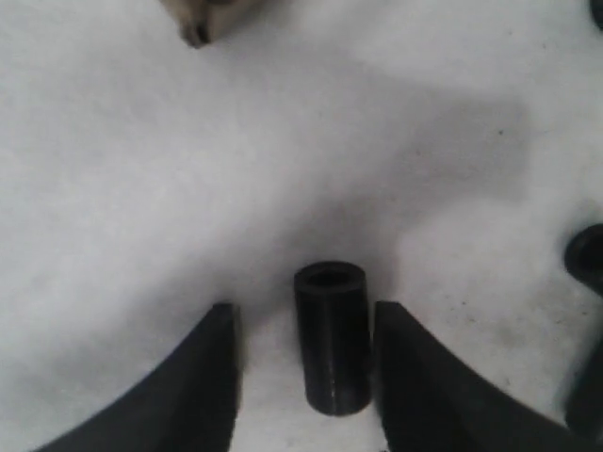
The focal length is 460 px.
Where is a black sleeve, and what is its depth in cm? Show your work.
Location: (332, 350)
Endpoints: (328, 262), (342, 416)
Span in pixels = √((342 - 328)² + (416 - 262)²) = 155 px
True span ≈ 3.8 cm
Depth = focal length · true span / span in pixels = 460 · 3.8 / 155 = 11.3 cm
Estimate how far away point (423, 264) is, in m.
0.13
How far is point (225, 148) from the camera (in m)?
0.11
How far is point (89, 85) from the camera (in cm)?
10.4
